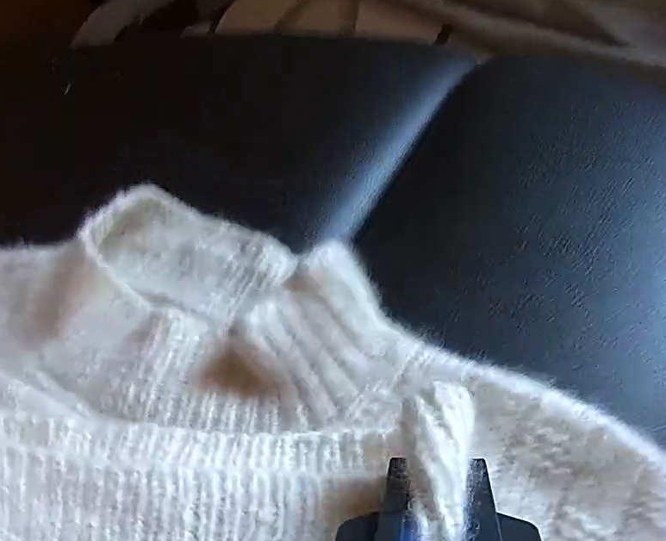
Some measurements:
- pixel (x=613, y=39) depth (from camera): 46.4 cm
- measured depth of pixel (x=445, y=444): 11.4 cm
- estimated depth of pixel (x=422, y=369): 16.5 cm
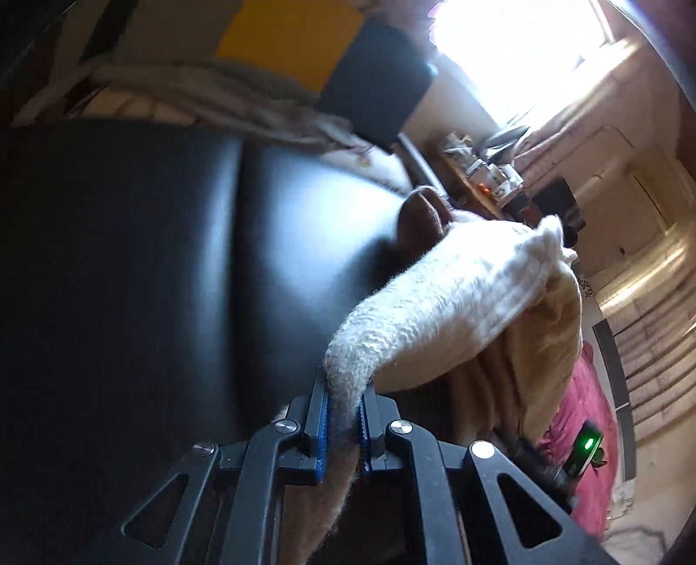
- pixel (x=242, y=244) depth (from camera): 24.7 cm
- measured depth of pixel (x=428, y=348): 13.1 cm
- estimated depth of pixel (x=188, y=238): 21.5 cm
